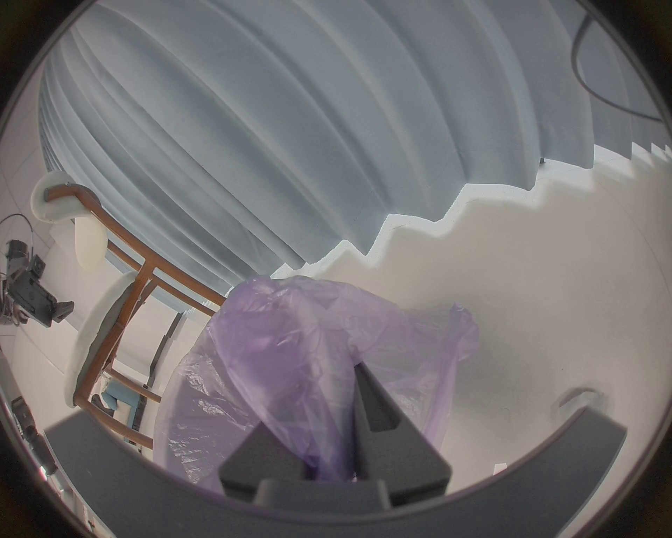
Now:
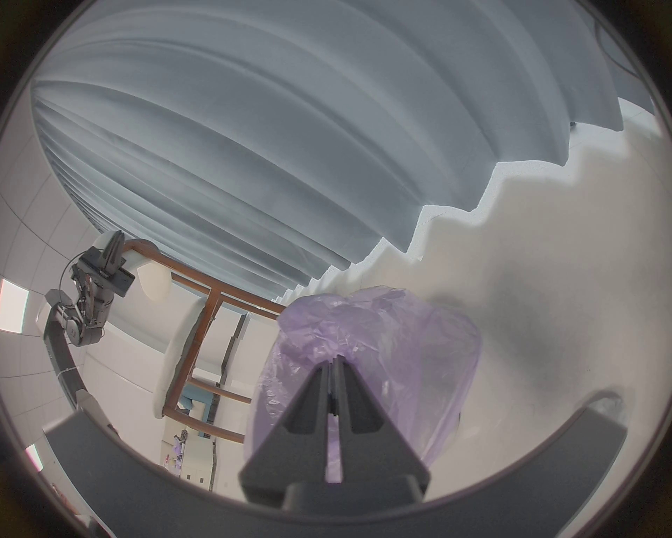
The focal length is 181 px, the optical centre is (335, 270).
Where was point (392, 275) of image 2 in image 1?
[348, 278]
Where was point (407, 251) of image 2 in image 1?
[367, 255]
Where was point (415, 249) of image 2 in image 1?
[374, 255]
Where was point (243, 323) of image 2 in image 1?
[179, 322]
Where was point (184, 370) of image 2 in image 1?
[101, 354]
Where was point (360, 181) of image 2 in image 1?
[334, 173]
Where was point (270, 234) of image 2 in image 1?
[224, 218]
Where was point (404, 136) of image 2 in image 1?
[388, 134]
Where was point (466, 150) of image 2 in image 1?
[442, 163]
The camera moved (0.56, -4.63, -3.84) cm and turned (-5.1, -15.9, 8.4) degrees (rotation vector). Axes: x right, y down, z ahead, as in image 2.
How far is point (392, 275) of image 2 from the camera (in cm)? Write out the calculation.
In image 1: (348, 278)
Lens distortion: small
Without the rotation = (348, 278) rotated by (5.1, 15.9, -8.4) degrees = (401, 256)
Shift in y = 256 − 275 = -19 px
Pixels from centre = 256 − 270 = -14 px
Depth = (focal length × move down − pixels from centre × move ahead) / shift = (181 × (-4.63) − (-14) × (-3.84)) / (-19) = (-838.03 − 53.76) / (-19) = -891.79 / (-19) = 46.9 cm
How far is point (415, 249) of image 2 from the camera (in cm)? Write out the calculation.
In image 1: (374, 255)
Lens distortion: small
Without the rotation = (374, 255) rotated by (5.1, 15.9, -8.4) degrees = (428, 226)
Shift in y = 226 − 249 = -23 px
Pixels from centre = 226 − 270 = -44 px
Depth = (focal length × move down − pixels from centre × move ahead) / shift = (181 × (-4.63) − (-44) × (-3.84)) / (-23) = (-838.03 − 168.96) / (-23) = -1006.99 / (-23) = 43.8 cm
